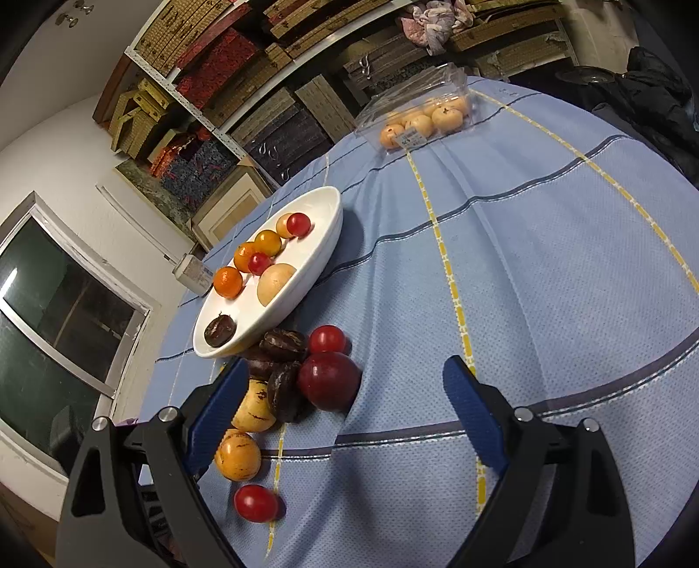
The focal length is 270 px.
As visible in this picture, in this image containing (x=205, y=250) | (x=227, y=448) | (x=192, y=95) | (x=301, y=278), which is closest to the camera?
(x=227, y=448)

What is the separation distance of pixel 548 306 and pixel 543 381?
0.142 ft

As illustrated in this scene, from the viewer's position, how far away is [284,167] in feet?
4.322

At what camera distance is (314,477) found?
0.147 m

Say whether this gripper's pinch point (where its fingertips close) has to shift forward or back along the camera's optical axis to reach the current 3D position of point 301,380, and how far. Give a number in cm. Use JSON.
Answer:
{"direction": "forward", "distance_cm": 3.2}

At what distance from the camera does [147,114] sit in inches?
39.88

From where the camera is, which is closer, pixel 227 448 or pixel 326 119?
pixel 227 448

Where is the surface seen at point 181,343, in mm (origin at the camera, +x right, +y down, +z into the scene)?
(-328, 111, 459)

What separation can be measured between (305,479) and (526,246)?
0.714 feet

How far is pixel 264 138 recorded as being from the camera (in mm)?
1191

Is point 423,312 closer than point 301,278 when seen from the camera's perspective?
Yes

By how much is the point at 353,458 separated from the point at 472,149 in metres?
0.307

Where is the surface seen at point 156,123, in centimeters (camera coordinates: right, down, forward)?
(-112.6, -97.9, 107.5)

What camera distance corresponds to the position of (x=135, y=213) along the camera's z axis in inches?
48.10

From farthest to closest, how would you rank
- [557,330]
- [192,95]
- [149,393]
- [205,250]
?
[205,250] → [192,95] → [149,393] → [557,330]

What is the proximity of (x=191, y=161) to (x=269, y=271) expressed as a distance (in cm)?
156.8

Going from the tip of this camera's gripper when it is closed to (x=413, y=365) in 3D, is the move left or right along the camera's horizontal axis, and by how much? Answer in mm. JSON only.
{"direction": "right", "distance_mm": 41}

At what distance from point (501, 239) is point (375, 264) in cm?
10.7

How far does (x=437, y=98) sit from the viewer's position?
27.5cm

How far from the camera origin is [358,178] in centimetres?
37.0

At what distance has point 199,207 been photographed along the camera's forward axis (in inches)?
60.08

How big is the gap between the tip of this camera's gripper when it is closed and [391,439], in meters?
0.057

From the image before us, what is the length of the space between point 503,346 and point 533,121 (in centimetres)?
25.8

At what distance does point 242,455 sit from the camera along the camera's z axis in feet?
0.524

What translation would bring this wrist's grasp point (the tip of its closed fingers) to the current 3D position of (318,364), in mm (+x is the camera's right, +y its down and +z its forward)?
(-17, 10, 29)

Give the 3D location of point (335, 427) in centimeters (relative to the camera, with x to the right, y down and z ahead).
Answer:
(-0.7, 9.5, 16.5)
